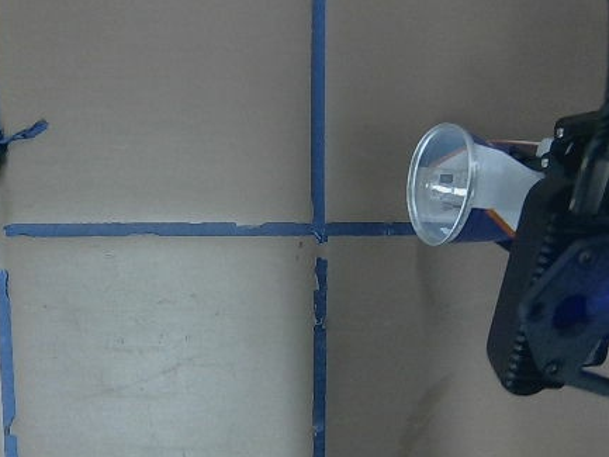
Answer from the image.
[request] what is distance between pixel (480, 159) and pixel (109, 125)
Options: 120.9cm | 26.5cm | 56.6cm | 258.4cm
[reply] 26.5cm
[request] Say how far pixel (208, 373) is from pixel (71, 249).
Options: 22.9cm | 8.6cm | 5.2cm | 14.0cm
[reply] 14.0cm
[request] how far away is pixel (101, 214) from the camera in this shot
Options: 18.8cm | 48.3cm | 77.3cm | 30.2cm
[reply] 48.3cm
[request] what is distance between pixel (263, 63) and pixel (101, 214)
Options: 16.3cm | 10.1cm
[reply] 16.3cm
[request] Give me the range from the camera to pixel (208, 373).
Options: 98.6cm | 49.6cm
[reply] 49.6cm
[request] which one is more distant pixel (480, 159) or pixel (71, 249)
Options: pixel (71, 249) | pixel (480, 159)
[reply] pixel (71, 249)
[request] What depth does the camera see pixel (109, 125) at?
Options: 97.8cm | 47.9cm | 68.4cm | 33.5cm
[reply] 47.9cm
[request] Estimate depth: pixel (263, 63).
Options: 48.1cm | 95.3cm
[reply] 48.1cm
